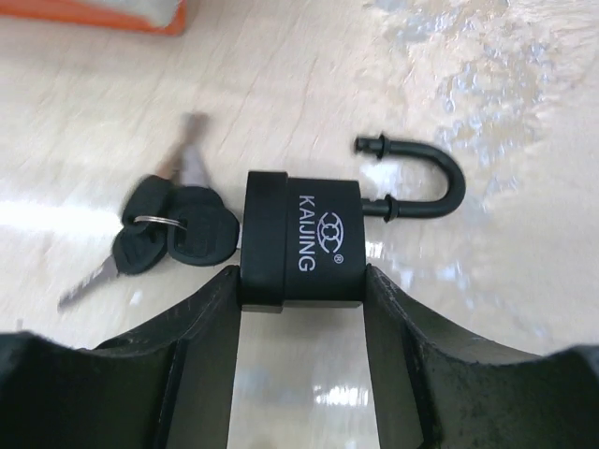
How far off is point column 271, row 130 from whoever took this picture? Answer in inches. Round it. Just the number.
7
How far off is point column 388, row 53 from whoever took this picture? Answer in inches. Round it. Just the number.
7
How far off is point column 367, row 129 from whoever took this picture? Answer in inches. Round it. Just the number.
7
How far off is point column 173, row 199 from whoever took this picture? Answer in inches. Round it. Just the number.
7
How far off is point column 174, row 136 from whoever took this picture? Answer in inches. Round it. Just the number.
7
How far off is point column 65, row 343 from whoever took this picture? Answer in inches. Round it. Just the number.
7
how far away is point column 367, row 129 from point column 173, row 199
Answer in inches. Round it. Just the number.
4
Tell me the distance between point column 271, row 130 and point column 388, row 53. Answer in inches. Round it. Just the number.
3
